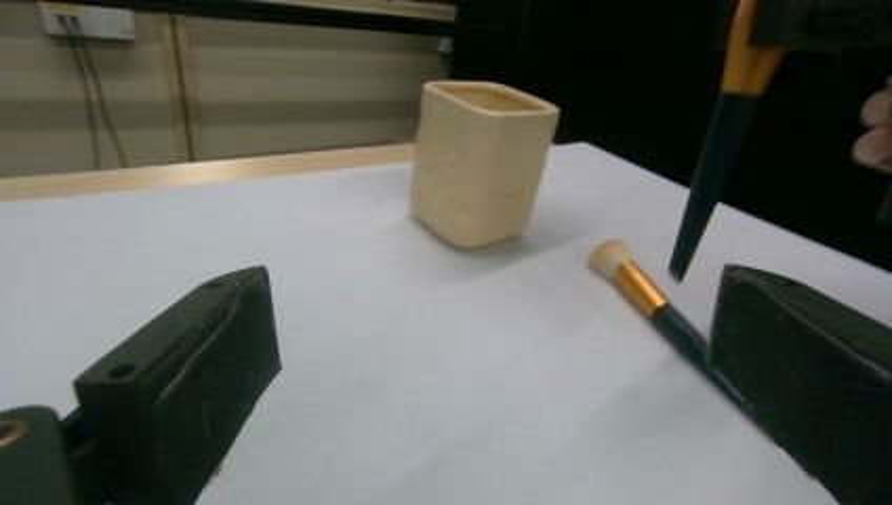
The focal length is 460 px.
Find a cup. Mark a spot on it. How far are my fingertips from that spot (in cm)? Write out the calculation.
Where the fingertips would meet: pixel (485, 283), depth ~ 11.4 cm
Cup: pixel (480, 160), depth ~ 30.7 cm
Ahead = object depth - fingertip depth = 30.7 - 11.4 = 19.3 cm
Right of the fingertips ~ 1.3 cm
Down from the fingertips ~ -6.9 cm
Straight-line distance = sqrt(ahead**2 + right**2 + down**2) = sqrt(19.3**2 + 1.3**2 + (-6.9)**2) = 20.5 cm
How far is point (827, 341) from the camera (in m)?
0.07
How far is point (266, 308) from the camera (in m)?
0.09
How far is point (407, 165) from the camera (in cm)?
48.1
